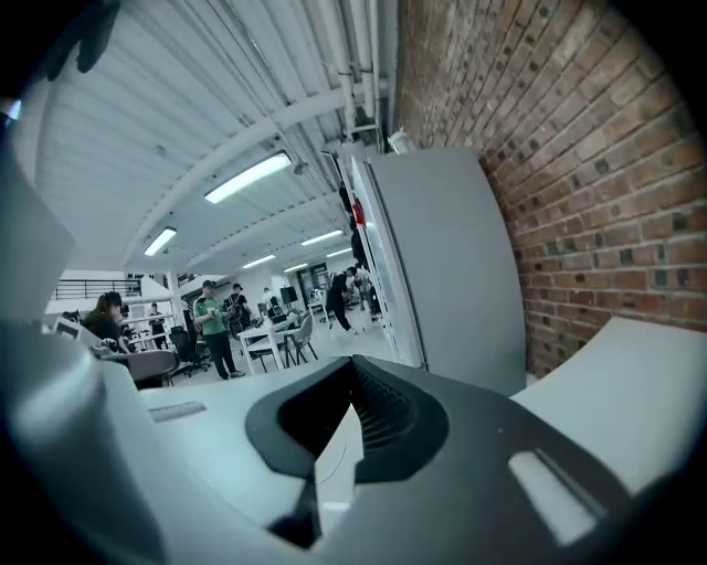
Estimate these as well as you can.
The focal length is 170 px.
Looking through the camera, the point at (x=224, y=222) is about 2.84 m away.
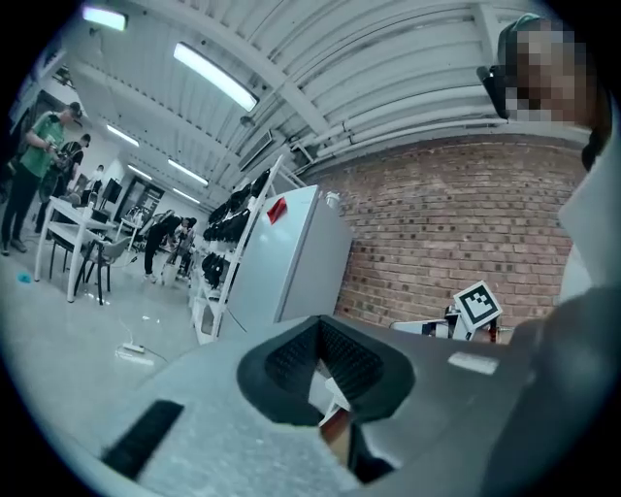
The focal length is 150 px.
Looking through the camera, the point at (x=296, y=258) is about 0.69 m away.
